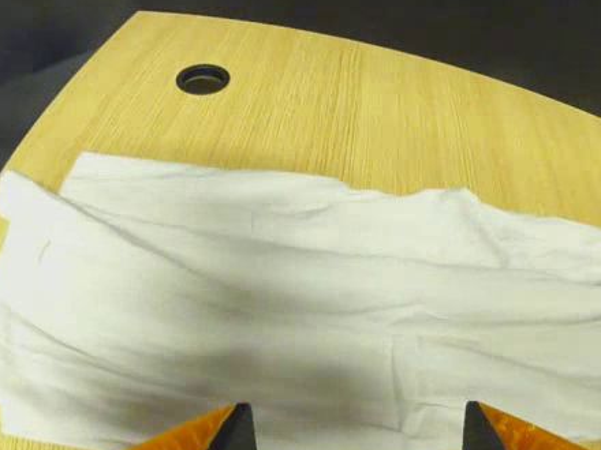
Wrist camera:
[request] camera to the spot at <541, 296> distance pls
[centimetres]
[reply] About 29.1 cm.
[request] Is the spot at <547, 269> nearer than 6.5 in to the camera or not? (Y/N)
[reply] N.
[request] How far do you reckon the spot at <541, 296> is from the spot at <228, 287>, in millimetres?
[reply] Best guess: 230 mm.
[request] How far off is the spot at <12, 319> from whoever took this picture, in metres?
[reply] The camera is 0.235 m from the spot at <12, 319>.
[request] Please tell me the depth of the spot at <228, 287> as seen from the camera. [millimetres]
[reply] 274 mm from the camera.
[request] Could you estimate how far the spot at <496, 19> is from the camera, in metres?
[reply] It's 0.379 m away.
